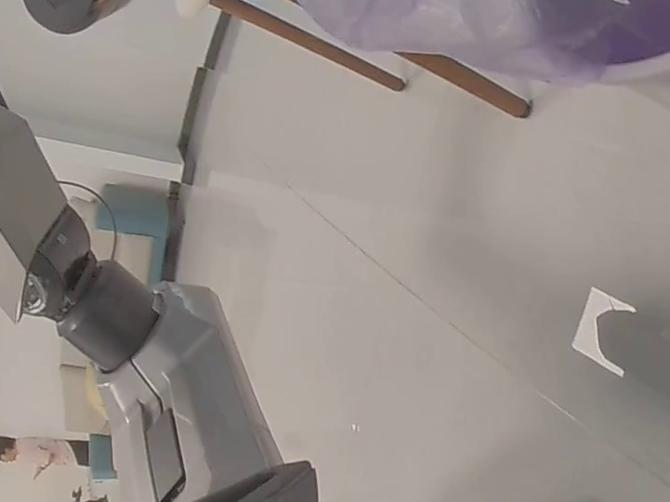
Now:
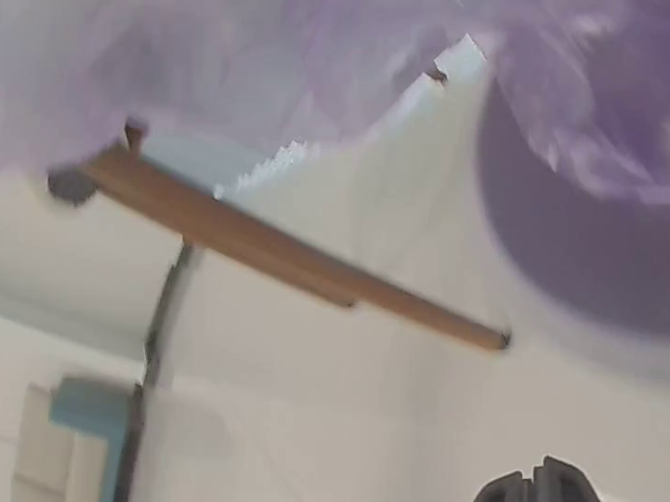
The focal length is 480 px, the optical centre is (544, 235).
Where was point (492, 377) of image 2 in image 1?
[518, 137]
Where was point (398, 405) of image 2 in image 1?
[440, 163]
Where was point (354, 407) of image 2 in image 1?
[403, 169]
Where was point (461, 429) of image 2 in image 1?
[490, 175]
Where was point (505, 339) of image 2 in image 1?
[528, 107]
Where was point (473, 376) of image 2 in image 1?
[505, 135]
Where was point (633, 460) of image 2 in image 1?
[605, 187]
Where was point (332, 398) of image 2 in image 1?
[382, 165]
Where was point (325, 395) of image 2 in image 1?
[376, 164]
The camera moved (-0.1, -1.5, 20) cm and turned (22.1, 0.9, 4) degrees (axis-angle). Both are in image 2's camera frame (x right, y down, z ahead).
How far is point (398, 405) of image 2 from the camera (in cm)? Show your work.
Match in image 1: (440, 163)
Lens distortion: too large to triangulate
Depth by eye ≈ 56.2 cm
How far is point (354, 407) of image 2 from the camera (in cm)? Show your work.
Match in image 1: (403, 169)
Lens distortion: too large to triangulate
Depth by eye ≈ 63.2 cm
